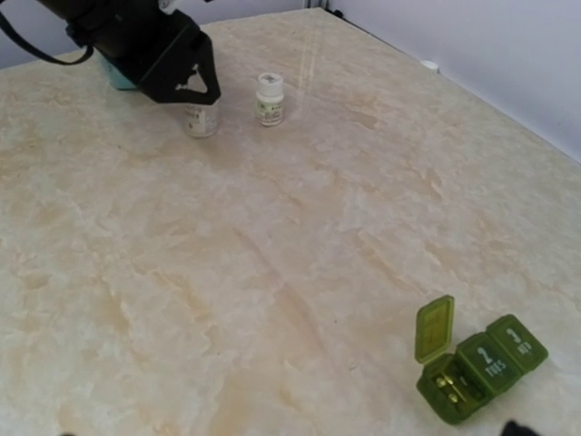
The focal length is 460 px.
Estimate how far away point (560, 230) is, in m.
0.407
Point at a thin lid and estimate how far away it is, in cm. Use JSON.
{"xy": [434, 320], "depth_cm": 26.4}
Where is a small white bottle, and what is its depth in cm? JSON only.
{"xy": [270, 84], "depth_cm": 45.0}
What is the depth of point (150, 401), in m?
0.260
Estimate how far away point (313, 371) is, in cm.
28.5
